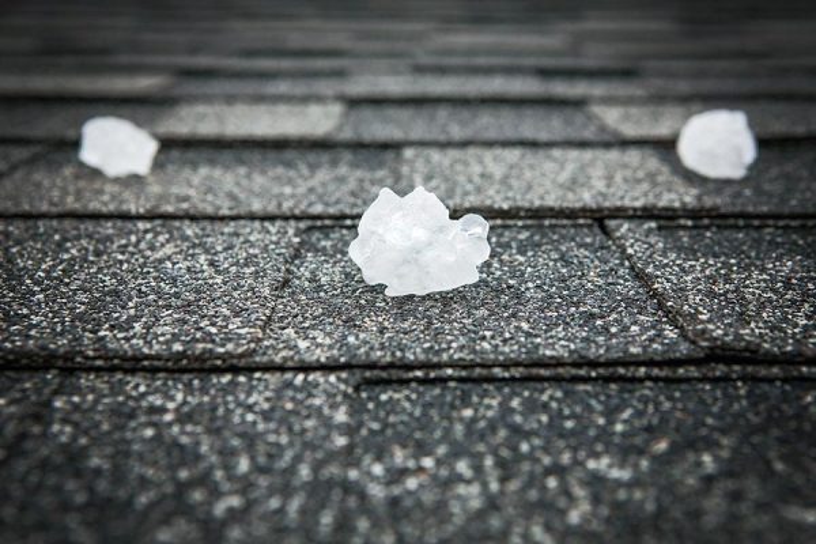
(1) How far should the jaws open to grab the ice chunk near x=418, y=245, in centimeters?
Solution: 5.0 cm
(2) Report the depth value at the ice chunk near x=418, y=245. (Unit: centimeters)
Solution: 32.7 cm
